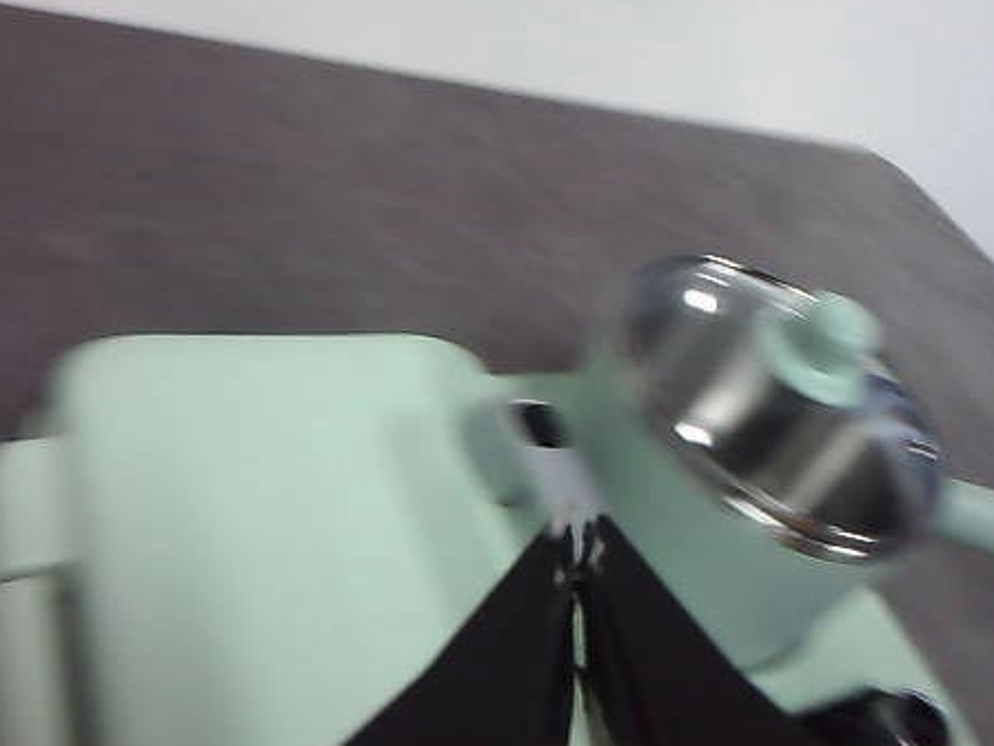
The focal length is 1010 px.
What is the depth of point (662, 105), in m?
0.951
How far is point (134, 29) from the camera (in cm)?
67.1
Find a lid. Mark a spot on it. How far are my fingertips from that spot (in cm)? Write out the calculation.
Where the fingertips would meet: at (586, 551), depth ≈ 12.3 cm
Lid: at (755, 376), depth ≈ 40.6 cm
Forward = object depth - fingertip depth = 40.6 - 12.3 = 28.3 cm
Right of the fingertips ≈ 7.0 cm
Down from the fingertips ≈ -0.3 cm
Total distance = √(forward² + right² + down²) = √(28.3² + 7.0² + (-0.3)²) = 29.2 cm
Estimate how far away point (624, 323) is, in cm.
40.1
